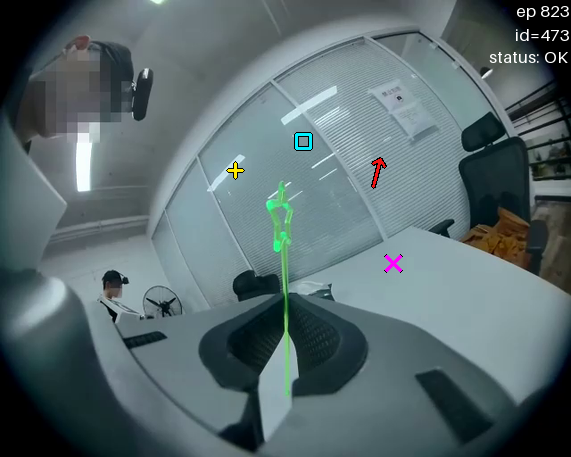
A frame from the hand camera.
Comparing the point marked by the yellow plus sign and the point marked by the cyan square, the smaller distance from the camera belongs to the point marked by the cyan square.
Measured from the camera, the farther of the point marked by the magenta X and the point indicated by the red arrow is the point indicated by the red arrow.
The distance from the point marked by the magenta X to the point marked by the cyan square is 963 millimeters.
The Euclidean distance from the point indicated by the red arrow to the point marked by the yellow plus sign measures 1165 millimeters.
